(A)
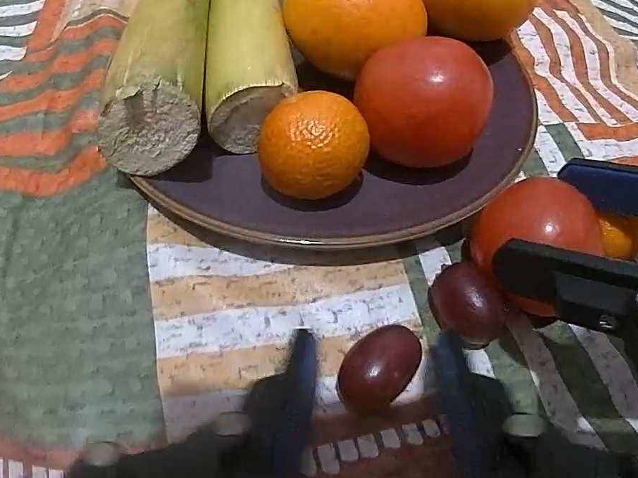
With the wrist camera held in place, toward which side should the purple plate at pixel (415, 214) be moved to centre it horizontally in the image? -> Left
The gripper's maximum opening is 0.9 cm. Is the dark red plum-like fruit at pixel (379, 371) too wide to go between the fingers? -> Yes
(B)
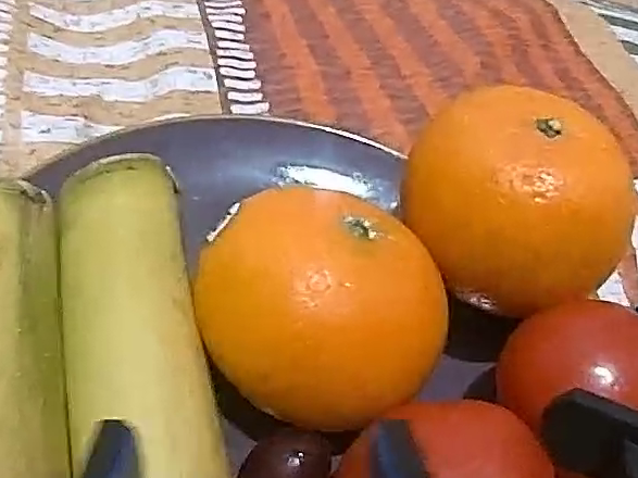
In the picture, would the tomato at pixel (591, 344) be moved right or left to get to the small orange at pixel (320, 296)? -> Left
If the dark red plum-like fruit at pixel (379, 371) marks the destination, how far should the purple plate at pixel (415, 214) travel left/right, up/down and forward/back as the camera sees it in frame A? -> Left: 1.2 cm / down: 4.3 cm / back: 3.1 cm
